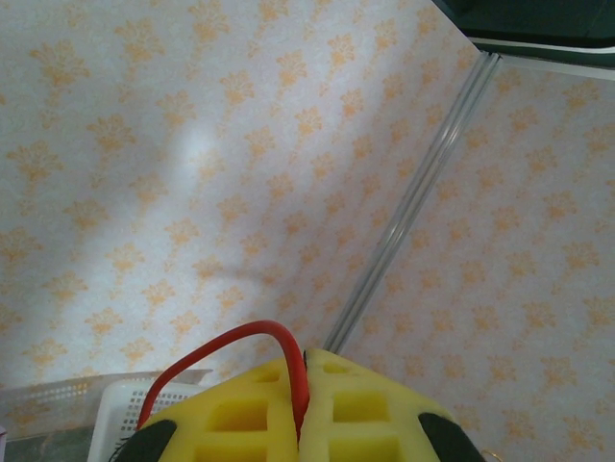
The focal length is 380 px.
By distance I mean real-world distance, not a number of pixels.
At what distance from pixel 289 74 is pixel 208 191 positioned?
22.5cm

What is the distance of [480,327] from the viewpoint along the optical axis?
0.735m

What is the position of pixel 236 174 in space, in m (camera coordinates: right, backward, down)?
(-0.109, -0.627, -0.095)

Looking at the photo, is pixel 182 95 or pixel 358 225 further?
pixel 358 225

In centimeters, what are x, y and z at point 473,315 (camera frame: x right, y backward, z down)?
(34.0, -75.0, 16.6)

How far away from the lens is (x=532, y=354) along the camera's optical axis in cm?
66.3

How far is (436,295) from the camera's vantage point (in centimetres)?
81.3

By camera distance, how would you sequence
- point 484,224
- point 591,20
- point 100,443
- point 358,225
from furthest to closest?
point 591,20
point 358,225
point 484,224
point 100,443

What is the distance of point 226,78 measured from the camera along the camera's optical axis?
0.544 metres

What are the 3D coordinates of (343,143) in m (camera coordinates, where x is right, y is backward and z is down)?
(0.077, -0.713, -0.166)

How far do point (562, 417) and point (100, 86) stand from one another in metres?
0.851

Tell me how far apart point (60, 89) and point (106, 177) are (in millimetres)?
121

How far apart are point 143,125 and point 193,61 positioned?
111 mm

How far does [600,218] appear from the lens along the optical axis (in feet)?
2.034

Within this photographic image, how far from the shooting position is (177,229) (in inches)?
24.27

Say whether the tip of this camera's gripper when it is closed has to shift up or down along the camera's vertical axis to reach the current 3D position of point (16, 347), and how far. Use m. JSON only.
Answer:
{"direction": "down", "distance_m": 0.141}

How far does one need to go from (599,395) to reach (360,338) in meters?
0.478

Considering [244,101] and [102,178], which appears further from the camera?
[244,101]

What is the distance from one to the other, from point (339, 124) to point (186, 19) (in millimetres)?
308

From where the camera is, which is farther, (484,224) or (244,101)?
(484,224)

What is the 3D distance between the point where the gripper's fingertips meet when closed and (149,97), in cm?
50.6

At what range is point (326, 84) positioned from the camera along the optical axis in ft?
2.078

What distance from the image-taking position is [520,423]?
0.661 m

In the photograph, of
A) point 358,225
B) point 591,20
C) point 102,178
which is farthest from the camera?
point 591,20

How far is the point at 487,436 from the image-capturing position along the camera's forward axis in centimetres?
69.6

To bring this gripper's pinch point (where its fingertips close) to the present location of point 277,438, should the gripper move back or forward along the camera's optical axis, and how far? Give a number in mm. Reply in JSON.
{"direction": "back", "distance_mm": 36}

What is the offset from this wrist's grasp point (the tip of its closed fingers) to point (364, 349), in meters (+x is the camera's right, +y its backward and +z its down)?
(0.151, -0.835, 0.255)
